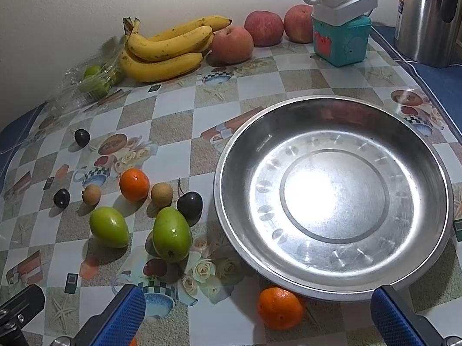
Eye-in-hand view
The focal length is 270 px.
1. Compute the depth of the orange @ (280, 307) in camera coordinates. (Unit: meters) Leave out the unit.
0.185
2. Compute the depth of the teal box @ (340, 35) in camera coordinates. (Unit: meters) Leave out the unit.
0.324
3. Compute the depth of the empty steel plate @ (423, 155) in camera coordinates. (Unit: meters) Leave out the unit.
0.244
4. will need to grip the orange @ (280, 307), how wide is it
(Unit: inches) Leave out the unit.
1.5
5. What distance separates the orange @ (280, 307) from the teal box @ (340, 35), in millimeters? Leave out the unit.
377
